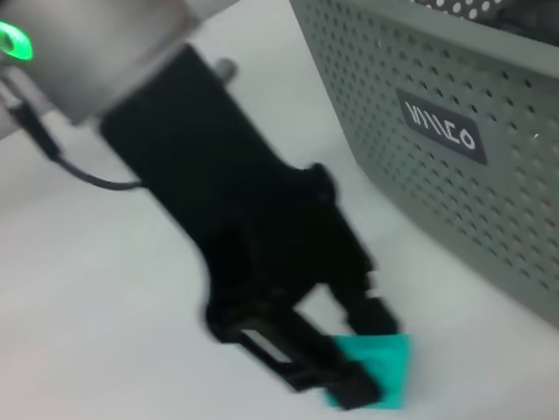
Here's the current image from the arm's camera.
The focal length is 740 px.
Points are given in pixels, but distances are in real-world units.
**Question:** how far point column 336, row 32 from point column 361, row 310
Roughly is fine.
**Answer:** 5 in

**Question:** Tell me the distance between the camera and point column 552, row 265. Roughly is fine.
**Answer:** 11 in

**Question:** Which would the camera see as farther away: point column 361, row 310 or point column 390, row 278?
**Answer:** point column 390, row 278

**Question:** From point column 552, row 265, how far is point column 390, row 278? Roughly is fine.
**Answer:** 4 in

**Question:** At what distance from the camera does point column 336, row 32 appear? Roughly is fine.
**Answer:** 14 in

**Question:** I need to know which is nearer the camera, point column 551, row 340 or point column 49, row 413.
**Answer:** point column 551, row 340

**Question:** What is the depth value of point column 418, row 360? Roughly is fine.
**Answer:** 14 in

